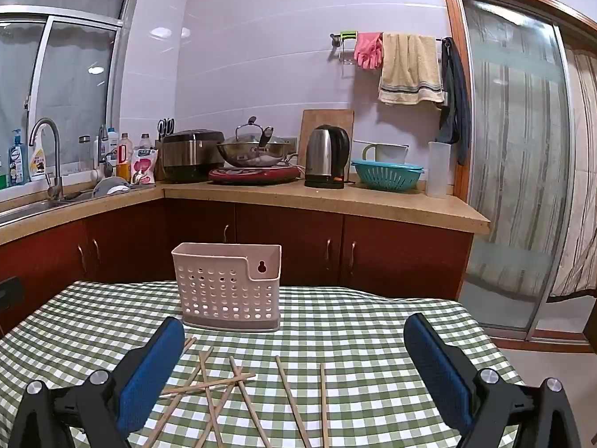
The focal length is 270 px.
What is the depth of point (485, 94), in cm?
104.5
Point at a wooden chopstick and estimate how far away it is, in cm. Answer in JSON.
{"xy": [294, 407], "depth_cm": 30.4}
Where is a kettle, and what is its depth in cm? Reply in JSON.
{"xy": [329, 144], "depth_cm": 90.6}
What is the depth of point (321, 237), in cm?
78.8
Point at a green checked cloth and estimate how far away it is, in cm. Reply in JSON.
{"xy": [392, 443], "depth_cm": 24.1}
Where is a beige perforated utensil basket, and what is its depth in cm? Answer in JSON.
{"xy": [228, 285], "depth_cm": 43.6}
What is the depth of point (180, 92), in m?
1.500
